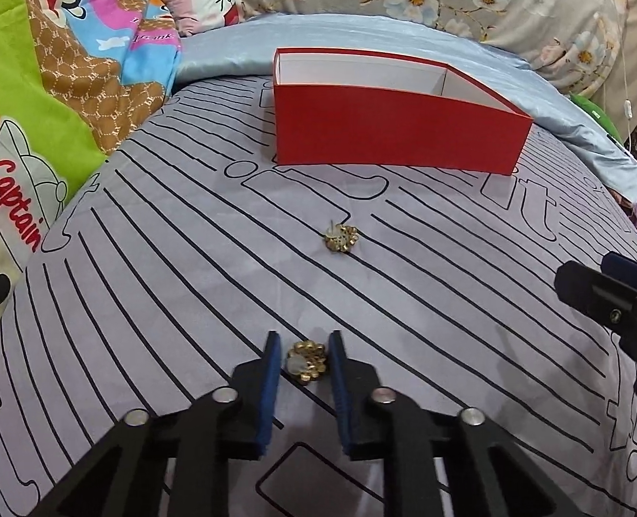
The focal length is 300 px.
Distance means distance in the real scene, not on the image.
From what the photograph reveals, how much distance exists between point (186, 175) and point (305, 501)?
22.5 centimetres

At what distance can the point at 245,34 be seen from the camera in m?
0.546

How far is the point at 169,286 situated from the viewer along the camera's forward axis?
144 millimetres

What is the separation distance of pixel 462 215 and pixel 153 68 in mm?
469

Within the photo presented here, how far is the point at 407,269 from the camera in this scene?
6.39 inches

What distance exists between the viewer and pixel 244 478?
8.9 cm

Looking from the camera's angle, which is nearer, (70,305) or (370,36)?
(70,305)

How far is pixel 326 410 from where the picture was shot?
0.111 metres

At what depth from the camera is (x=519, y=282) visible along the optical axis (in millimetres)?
159

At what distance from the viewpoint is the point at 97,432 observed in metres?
0.088

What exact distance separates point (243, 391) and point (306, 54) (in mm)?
359

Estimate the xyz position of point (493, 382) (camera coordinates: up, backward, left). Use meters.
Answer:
(-0.060, -0.118, -0.087)

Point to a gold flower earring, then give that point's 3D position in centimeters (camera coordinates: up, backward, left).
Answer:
(307, 362), at (-4.4, -12.1, 0.4)

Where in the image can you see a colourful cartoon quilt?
(15, 119)

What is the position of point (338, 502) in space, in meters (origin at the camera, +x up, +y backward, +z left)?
(-0.094, -0.085, -0.009)

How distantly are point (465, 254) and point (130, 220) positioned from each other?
8.85 inches

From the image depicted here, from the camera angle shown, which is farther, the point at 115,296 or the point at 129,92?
the point at 129,92

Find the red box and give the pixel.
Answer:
(399, 132)

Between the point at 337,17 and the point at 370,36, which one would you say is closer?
the point at 370,36

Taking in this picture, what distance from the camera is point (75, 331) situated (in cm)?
11.8
